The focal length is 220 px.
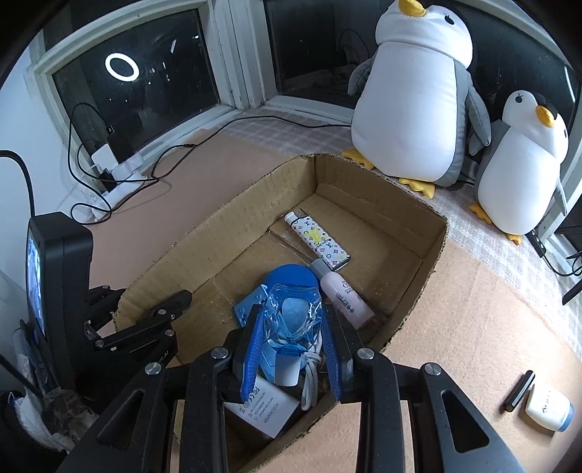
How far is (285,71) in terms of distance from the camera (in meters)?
0.42

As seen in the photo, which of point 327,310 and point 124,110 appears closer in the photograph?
point 327,310

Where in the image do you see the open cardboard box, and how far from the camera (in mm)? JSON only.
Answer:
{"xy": [433, 237], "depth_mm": 181}

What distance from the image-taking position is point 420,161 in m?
0.23

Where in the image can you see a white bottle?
[549,406]

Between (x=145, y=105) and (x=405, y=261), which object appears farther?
(x=145, y=105)

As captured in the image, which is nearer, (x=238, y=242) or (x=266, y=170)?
(x=238, y=242)

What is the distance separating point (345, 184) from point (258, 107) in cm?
42.6

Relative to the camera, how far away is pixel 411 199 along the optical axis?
181mm

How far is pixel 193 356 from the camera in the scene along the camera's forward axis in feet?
0.58

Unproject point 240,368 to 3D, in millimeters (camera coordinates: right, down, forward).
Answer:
(-18, 41, 71)

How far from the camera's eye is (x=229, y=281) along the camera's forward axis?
219mm

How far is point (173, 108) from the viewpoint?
40.7cm

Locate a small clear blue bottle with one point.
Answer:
(291, 320)

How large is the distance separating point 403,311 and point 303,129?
1.273 ft

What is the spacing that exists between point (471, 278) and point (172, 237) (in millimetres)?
370

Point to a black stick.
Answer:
[520,389]

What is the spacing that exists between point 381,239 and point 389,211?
0.03 m

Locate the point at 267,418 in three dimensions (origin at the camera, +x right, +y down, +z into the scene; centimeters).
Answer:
(-1.7, 11.5, 12.4)

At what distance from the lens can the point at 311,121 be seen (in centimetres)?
41.3

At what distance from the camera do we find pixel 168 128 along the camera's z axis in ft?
1.41
